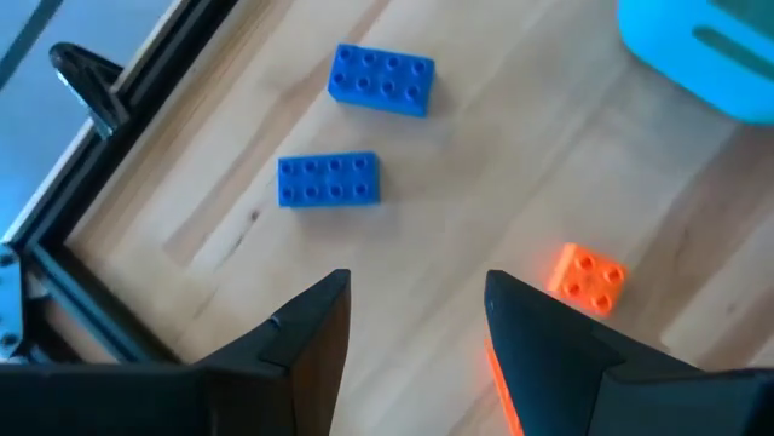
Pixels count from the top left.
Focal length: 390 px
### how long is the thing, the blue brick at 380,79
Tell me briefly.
around 6.4 cm

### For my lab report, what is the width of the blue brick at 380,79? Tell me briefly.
3.5 cm, roughly.

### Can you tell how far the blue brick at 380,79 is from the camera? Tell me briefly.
Roughly 24.4 cm.

